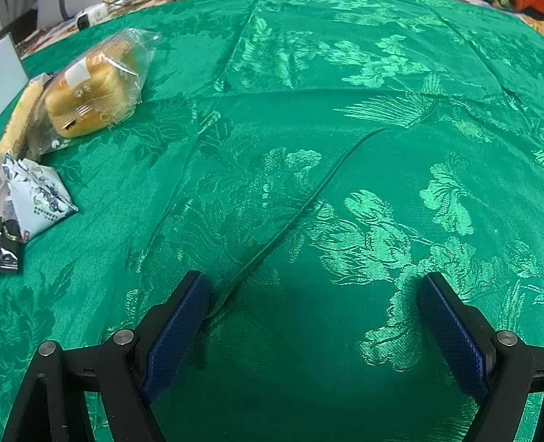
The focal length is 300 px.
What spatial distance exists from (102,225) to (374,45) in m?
0.26

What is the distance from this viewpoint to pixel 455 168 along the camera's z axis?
13.9 centimetres

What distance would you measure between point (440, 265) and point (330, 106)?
0.389 ft

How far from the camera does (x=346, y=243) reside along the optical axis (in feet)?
0.41

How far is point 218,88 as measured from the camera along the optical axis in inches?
8.05

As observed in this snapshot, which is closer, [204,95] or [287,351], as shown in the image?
[287,351]

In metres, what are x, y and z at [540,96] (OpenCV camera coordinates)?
(0.243, -0.111, 0.172)

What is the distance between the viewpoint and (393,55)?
213 mm

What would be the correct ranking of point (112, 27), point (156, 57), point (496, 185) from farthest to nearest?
point (112, 27), point (156, 57), point (496, 185)

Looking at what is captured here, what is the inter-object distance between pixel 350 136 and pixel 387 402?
0.444 feet

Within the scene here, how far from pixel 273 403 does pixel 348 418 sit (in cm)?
2.7

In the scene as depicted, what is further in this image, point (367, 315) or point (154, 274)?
point (154, 274)

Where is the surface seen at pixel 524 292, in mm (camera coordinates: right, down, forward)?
(112, 36, 97)

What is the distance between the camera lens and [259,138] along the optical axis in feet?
0.55

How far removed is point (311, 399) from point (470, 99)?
0.22 metres

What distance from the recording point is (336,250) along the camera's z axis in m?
0.12

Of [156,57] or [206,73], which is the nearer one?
[206,73]

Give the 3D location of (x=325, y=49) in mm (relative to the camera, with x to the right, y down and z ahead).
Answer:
(43, -147, 224)

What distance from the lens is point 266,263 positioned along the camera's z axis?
0.413 ft

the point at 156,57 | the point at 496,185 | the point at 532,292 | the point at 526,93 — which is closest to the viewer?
the point at 532,292

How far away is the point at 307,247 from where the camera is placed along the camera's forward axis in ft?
0.42

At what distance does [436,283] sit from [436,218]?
4.2 cm

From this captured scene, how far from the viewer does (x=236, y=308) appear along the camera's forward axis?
0.382 ft
